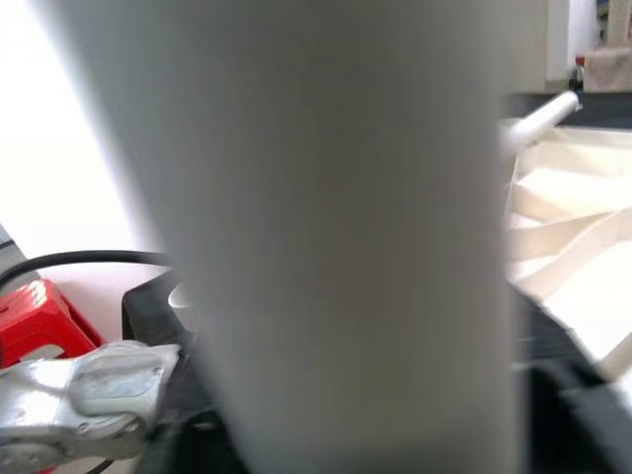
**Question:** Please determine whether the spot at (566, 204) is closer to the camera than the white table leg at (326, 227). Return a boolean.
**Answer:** false

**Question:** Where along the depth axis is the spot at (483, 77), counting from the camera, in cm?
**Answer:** Its depth is about 4.8 cm.

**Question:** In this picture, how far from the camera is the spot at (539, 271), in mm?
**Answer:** Around 308 mm.

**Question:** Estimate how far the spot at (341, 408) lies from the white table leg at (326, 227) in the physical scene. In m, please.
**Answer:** approx 0.030 m

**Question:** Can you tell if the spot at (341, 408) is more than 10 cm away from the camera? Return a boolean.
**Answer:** false

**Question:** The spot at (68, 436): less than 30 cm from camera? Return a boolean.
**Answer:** true

